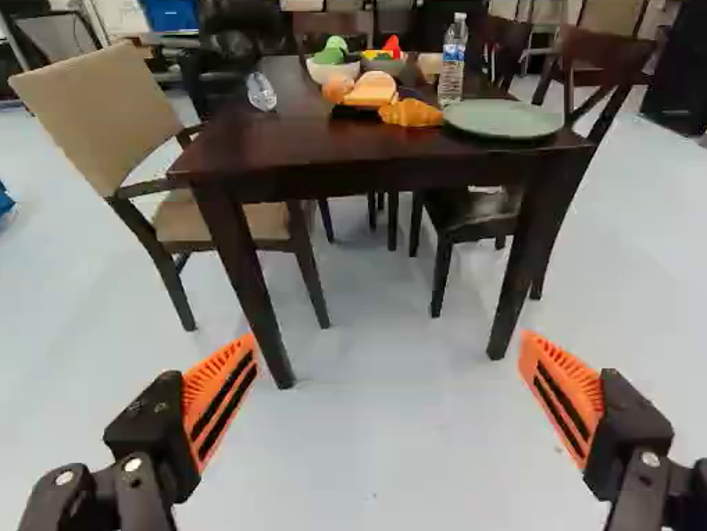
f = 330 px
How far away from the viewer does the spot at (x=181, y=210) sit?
1004 millimeters.
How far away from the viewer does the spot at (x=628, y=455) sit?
99 millimeters.
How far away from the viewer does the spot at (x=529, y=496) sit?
768 millimeters.
